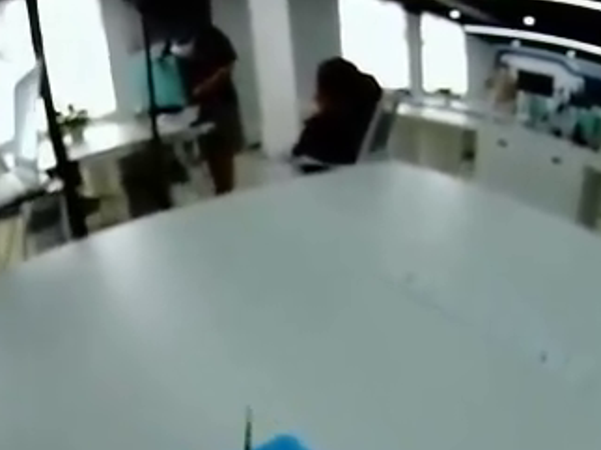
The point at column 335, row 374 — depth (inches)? 13 in
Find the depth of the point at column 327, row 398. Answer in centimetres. 31 cm
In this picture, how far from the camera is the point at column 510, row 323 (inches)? 16 in
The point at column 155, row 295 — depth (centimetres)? 47 cm
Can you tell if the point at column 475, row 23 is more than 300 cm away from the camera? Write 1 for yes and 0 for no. 1
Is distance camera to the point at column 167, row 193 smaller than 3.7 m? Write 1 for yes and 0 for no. 1
